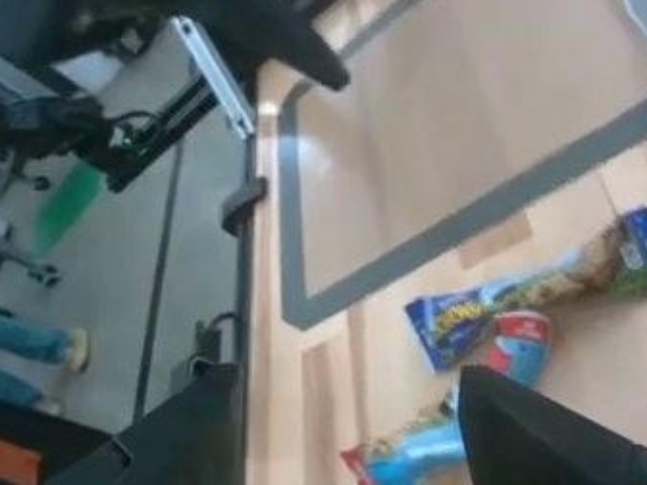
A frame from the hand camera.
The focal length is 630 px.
Question: Give me the range from the camera to the spot at pixel [97, 391].
Answer: 91.8 inches

Question: If I'm looking through this camera, how far away is the spot at pixel [565, 49]?
Answer: 16.0 inches

Question: i need the depth for the spot at pixel [72, 174]
Answer: 142.0 inches

Question: Give me the range from the camera to the spot at pixel [553, 212].
Answer: 13.9 inches

Question: Please report the distance between the lens and the spot at pixel [312, 197].
Answer: 20.6 inches

Question: Report the depth value at the spot at pixel [214, 464].
Answer: 3.2 inches

Question: Now find how far the spot at pixel [312, 197] is from the spot at pixel [553, 212].
Answer: 8.6 inches

